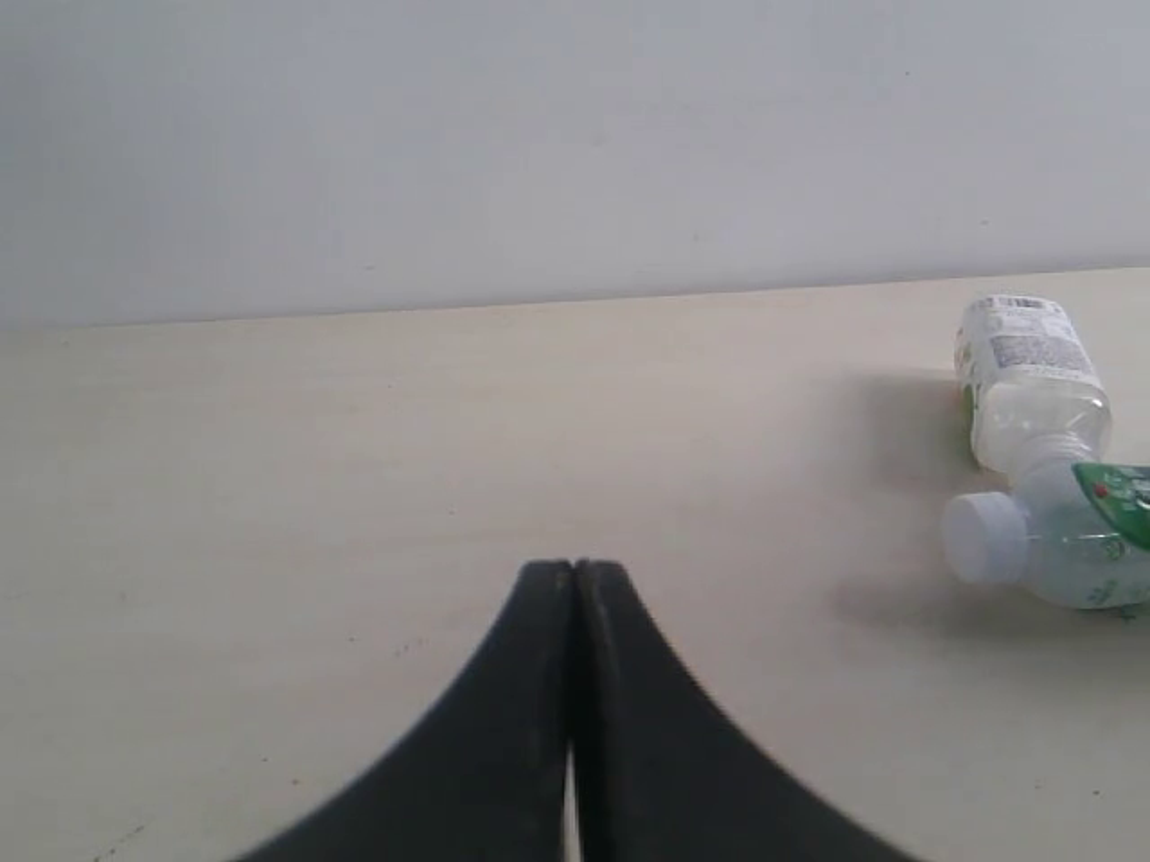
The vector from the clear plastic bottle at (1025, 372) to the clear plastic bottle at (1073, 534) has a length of 12.3 centimeters.
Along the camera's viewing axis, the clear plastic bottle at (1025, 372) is 47.3 centimeters out.
